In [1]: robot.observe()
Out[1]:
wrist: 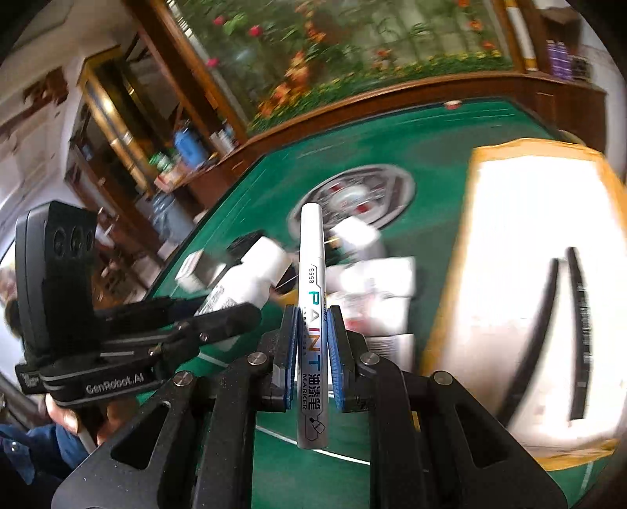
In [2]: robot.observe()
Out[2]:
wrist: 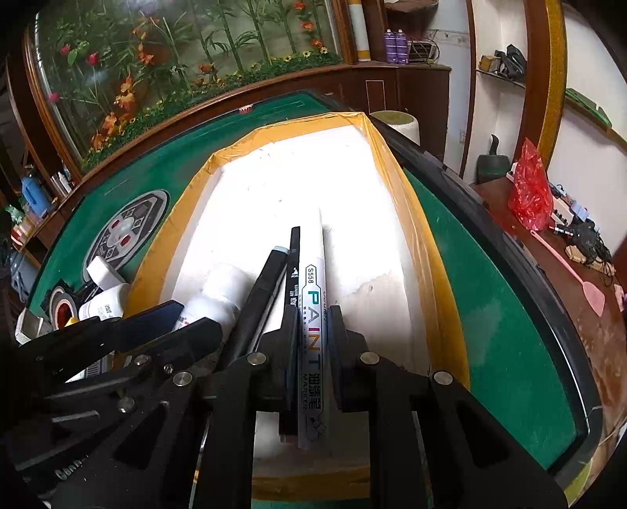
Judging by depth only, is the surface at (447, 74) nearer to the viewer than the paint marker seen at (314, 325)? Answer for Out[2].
no
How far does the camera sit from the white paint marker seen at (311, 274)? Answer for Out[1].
0.130 meters
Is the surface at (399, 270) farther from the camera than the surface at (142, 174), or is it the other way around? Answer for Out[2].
the surface at (142, 174)
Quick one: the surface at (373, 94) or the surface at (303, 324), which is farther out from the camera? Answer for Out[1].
the surface at (373, 94)
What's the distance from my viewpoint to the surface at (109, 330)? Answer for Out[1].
0.119 meters
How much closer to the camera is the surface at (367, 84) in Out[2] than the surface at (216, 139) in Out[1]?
0.394 meters
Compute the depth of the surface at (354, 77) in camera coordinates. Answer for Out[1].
1.040 meters
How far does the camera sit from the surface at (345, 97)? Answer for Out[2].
1.140 meters
